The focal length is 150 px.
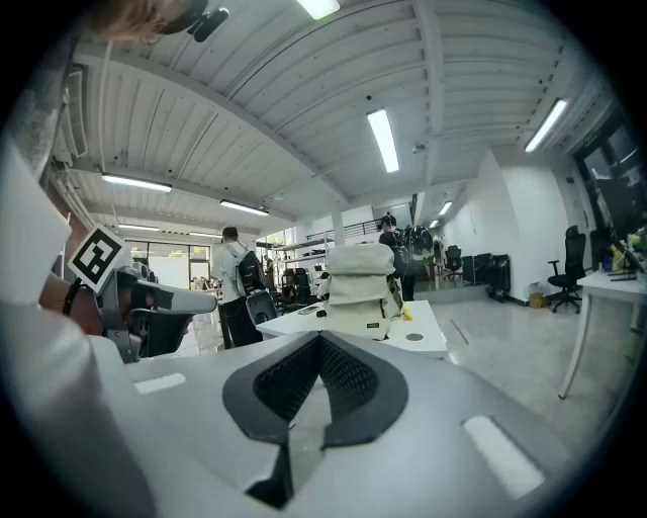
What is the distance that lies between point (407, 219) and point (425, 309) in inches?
175.63

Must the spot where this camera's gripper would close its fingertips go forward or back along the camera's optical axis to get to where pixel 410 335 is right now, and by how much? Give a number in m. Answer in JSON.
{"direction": "forward", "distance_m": 0.335}

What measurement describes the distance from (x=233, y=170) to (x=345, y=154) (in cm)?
195.4

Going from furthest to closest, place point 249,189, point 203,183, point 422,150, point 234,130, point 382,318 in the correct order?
point 249,189
point 203,183
point 422,150
point 234,130
point 382,318

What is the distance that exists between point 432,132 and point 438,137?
0.12 metres

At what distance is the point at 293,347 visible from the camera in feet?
0.26

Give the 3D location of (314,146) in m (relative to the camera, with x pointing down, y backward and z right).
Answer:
(-1.694, -2.021, -0.122)

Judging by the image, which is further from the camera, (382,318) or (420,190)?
(420,190)

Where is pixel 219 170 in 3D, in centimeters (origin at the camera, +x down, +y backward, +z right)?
(-150.4, -213.3, -178.7)

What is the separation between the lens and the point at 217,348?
5.591 ft

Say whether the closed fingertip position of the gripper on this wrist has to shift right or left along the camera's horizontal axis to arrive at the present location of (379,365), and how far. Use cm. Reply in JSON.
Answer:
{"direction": "right", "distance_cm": 3.3}

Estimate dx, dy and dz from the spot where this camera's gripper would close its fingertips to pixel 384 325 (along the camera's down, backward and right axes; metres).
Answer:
(0.186, -0.380, 0.224)

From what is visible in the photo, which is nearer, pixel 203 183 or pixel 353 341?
pixel 353 341

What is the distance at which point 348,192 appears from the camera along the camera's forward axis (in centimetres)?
363.0

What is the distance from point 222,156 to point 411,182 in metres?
3.89

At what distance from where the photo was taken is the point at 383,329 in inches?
18.37

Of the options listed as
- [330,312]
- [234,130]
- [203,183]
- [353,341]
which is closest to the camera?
[353,341]

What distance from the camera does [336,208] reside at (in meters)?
4.05

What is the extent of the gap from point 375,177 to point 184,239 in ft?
19.52

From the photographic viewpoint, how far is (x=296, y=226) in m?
4.63

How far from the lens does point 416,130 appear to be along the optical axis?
166.2 cm

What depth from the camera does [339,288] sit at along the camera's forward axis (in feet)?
2.07

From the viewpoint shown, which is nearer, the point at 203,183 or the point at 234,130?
the point at 234,130

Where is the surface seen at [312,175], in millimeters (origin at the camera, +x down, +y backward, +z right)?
(-1452, -2514, -178)

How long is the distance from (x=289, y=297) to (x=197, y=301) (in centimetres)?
341.8

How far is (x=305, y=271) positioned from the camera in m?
3.56

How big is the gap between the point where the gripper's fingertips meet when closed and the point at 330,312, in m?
0.55
